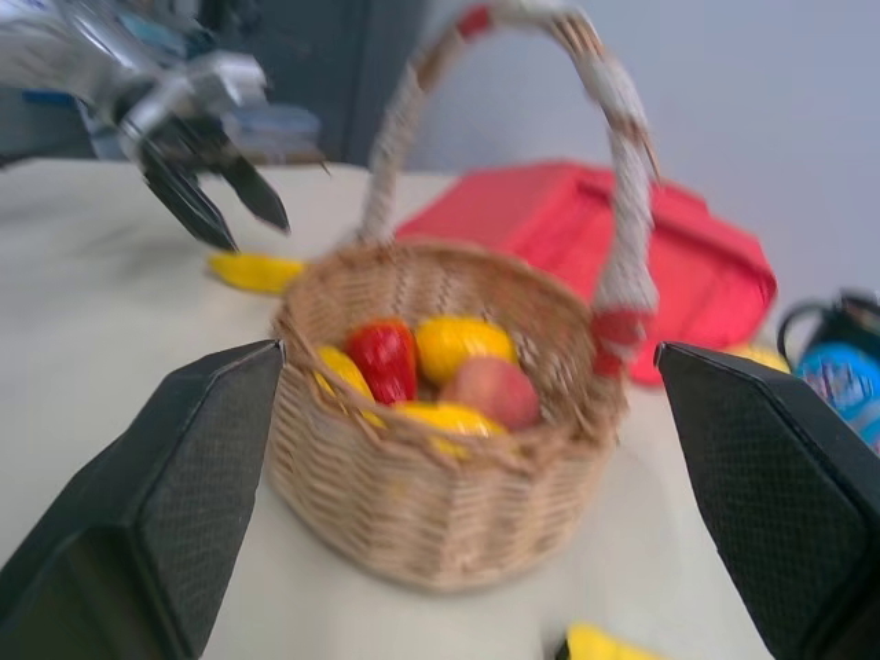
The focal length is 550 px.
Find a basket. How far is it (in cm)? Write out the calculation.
Location: (435, 521)
Opposite edges: (357, 561), (604, 51)
Size in the image = √((604 - 357)² + (561 - 51)²) = 567 px
Actual size ≈ 23.3 cm
Depth = focal length · actual size / size in the image = 550 · 23.3 / 567 = 22.6 cm
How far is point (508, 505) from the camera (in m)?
0.218
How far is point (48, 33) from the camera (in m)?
0.336
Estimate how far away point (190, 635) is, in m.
0.064
